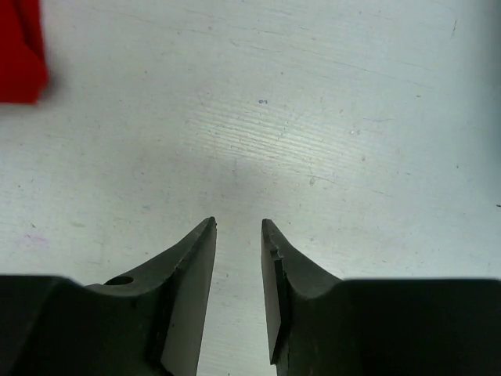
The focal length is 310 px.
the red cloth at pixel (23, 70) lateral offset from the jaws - 17.3cm to the left
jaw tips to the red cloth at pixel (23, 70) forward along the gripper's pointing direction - 14.2cm
